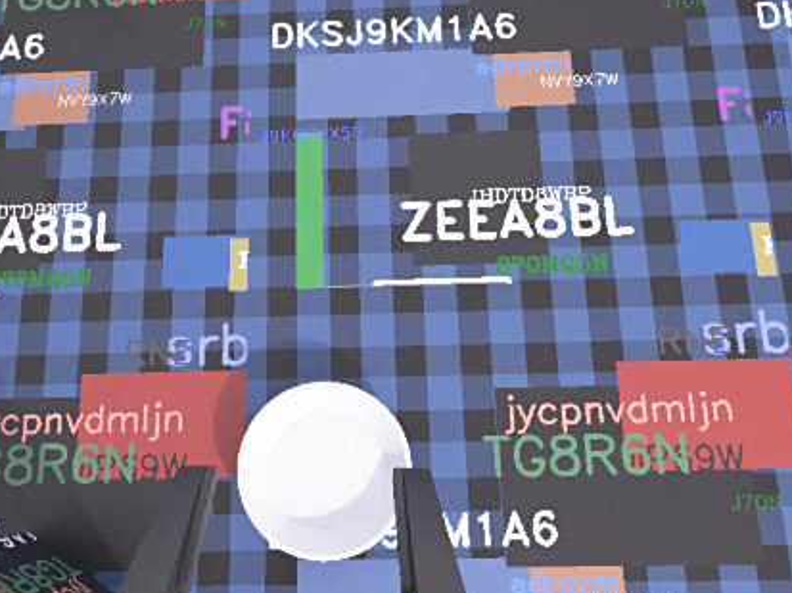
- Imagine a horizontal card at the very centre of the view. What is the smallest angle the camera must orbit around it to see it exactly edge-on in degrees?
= 75
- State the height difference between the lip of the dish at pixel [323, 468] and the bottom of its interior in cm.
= 0.8
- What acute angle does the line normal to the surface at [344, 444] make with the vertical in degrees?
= 0
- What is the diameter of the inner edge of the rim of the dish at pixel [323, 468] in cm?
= 6.2
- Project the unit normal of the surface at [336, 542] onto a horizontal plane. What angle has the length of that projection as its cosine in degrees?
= 47
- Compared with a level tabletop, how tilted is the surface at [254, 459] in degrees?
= 43
